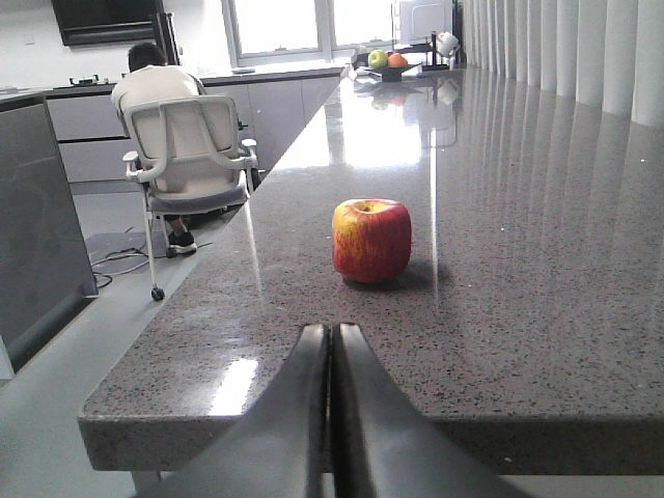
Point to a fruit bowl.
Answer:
(389, 64)

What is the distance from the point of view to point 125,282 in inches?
102.75

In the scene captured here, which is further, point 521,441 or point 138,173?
point 138,173

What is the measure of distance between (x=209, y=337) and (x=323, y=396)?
296mm

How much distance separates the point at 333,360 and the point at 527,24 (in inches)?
73.09

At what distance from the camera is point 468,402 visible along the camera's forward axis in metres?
0.283

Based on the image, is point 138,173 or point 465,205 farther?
point 138,173

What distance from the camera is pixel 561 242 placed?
1.562 feet

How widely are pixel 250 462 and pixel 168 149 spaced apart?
217.4 centimetres

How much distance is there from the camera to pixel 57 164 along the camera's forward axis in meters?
2.219

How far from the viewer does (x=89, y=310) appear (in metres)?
2.347

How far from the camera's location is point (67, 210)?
2292 millimetres

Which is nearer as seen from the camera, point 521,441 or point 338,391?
point 338,391

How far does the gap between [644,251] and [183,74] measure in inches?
94.09

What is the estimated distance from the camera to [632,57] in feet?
3.286

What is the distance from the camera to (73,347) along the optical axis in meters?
2.067

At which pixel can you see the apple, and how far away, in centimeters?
[370,242], 40.0 centimeters

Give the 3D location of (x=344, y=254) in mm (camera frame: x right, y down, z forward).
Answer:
(12, 17, 410)

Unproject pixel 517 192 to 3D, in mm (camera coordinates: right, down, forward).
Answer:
(228, -50, 628)
